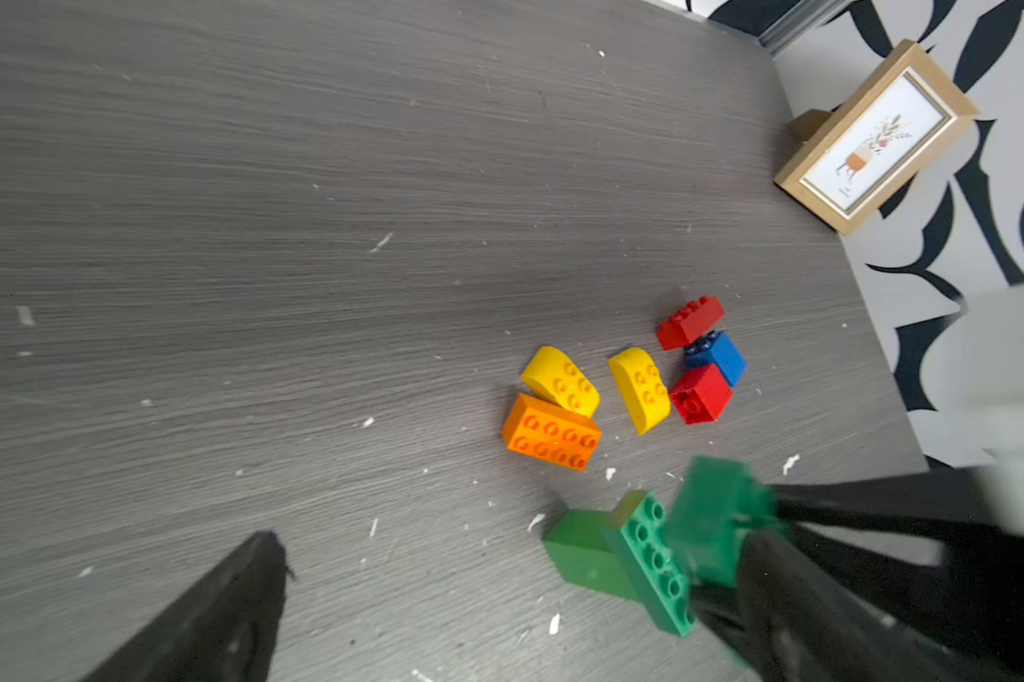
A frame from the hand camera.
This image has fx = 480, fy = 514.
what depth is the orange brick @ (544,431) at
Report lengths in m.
Estimated at 0.325 meters.
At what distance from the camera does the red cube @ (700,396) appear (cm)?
It's 40.3 centimeters away.
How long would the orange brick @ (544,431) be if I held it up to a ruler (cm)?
6.6 centimeters.
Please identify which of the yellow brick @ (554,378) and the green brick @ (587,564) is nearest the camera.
The green brick is closer.
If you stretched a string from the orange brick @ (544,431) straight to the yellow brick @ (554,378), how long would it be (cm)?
It's about 4.2 centimeters.
